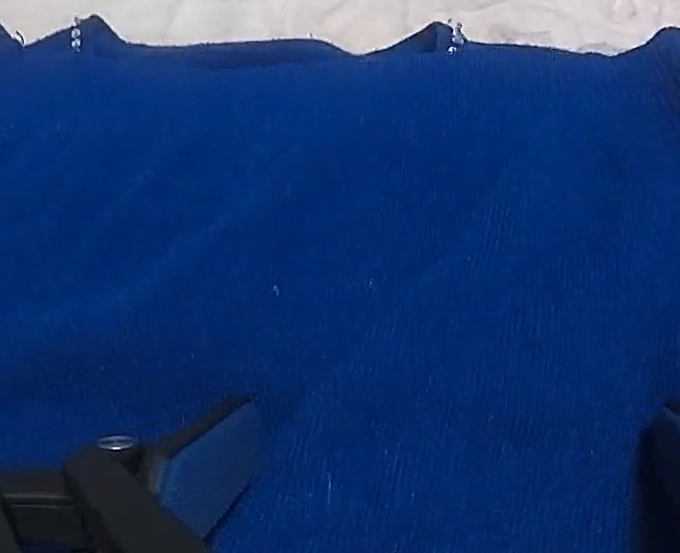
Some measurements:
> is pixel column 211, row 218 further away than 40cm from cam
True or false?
False.
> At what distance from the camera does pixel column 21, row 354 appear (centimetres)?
Looks like 17.8cm.
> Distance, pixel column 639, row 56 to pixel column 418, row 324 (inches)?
About 6.2in.
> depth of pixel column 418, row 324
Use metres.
Maybe 0.169m.
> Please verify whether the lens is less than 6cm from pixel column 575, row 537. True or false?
False.
